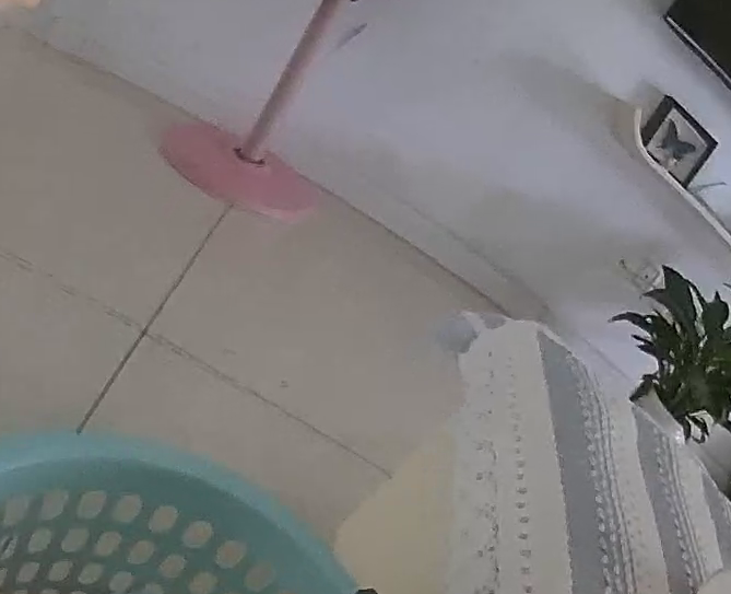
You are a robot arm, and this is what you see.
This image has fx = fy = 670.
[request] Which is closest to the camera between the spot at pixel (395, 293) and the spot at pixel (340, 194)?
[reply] Pretty sure it's the spot at pixel (395, 293).
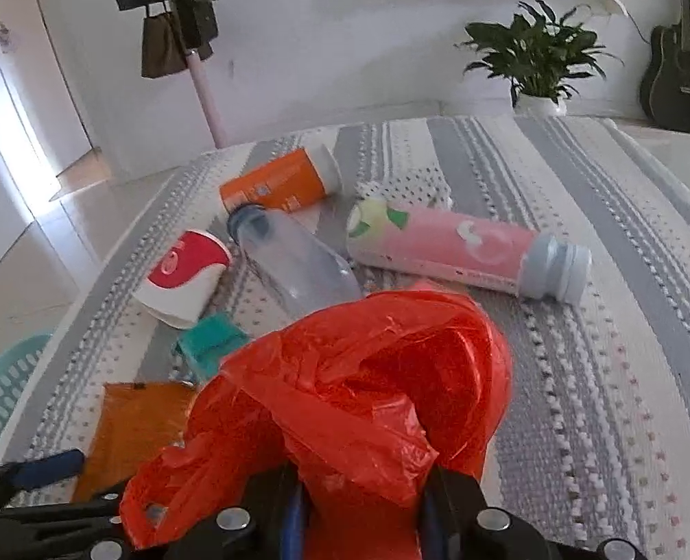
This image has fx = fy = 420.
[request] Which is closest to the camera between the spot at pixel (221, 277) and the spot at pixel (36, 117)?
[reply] Pretty sure it's the spot at pixel (221, 277).
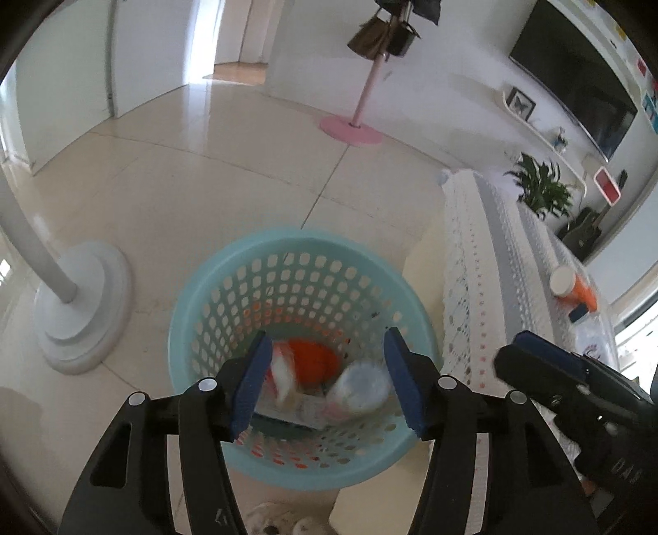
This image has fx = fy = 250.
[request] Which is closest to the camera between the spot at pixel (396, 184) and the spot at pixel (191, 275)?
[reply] Pretty sure it's the spot at pixel (191, 275).
